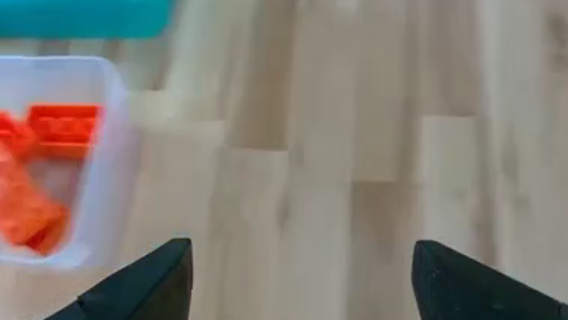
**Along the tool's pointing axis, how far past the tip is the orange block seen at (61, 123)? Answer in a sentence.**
The forward distance from the fingertips along the gripper's pointing direction to the orange block seen at (61, 123) is 22.1 cm.

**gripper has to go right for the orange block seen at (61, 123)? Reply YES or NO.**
NO

